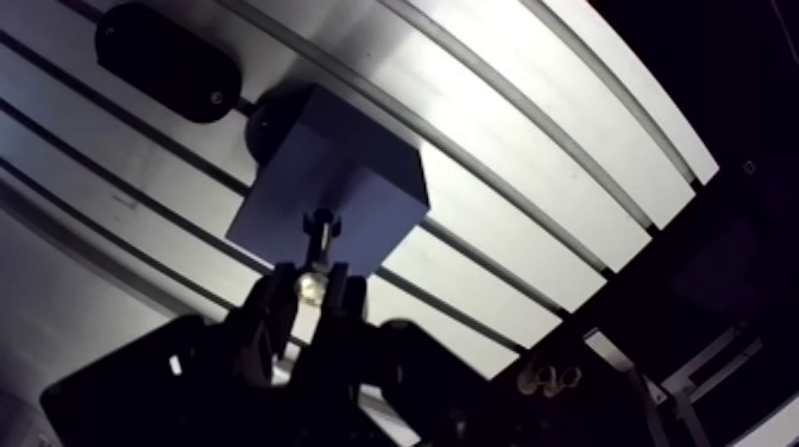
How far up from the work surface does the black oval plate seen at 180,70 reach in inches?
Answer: around 0.6 in
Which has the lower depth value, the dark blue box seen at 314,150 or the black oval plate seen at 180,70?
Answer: the dark blue box
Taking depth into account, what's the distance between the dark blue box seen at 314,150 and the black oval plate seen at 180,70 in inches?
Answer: around 4.3 in
